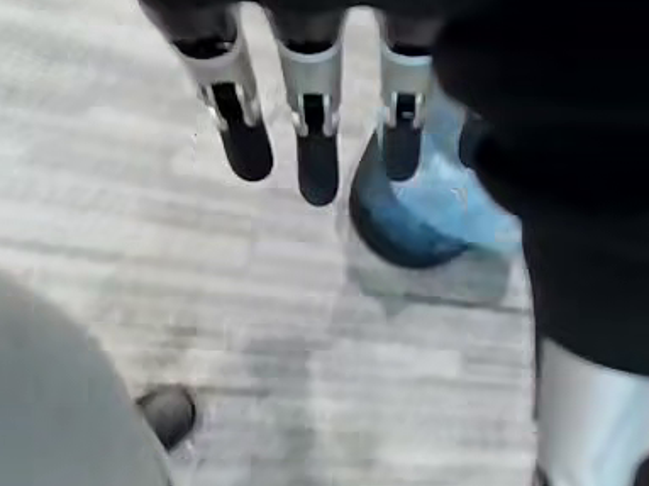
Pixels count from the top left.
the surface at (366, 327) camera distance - 605 mm
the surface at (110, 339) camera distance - 544 mm
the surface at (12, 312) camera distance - 164 mm
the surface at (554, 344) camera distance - 68 mm
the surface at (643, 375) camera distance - 62 mm
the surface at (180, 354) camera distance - 553 mm
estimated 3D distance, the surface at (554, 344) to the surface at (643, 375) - 11 mm
